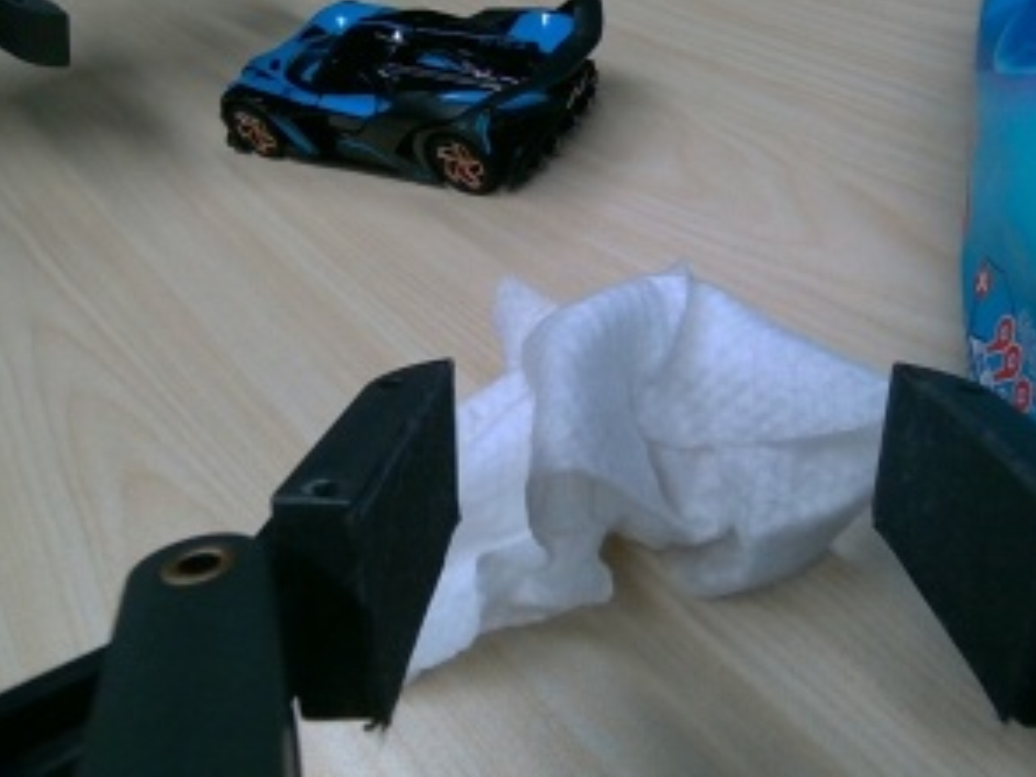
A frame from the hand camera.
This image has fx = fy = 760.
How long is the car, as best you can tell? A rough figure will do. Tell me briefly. around 13 cm
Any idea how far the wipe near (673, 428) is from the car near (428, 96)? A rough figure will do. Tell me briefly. About 16 cm, straight-line.
